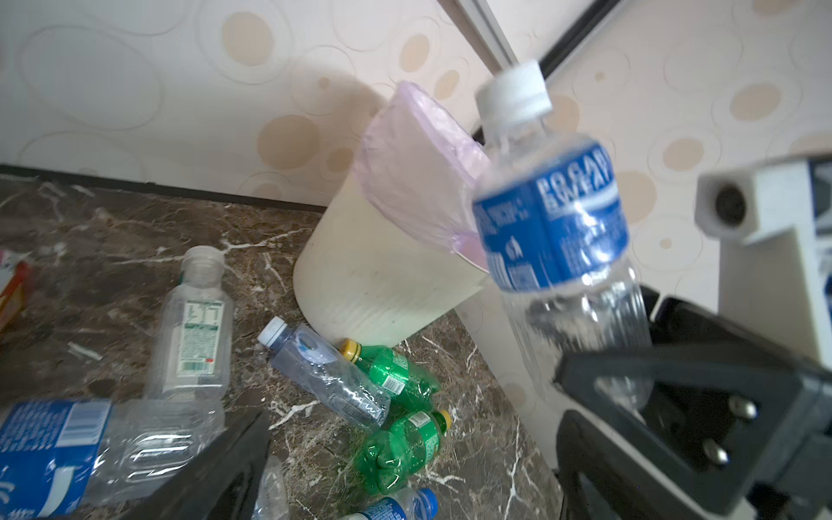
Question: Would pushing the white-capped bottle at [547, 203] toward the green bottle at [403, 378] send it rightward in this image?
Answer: No.

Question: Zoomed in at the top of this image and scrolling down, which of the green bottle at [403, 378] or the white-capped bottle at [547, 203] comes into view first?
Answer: The white-capped bottle.

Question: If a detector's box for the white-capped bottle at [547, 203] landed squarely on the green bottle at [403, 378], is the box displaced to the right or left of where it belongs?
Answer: Left.

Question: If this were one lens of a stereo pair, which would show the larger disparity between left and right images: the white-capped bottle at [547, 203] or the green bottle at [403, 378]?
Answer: The white-capped bottle.

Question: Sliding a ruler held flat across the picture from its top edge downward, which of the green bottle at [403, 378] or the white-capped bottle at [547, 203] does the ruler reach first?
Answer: The white-capped bottle.

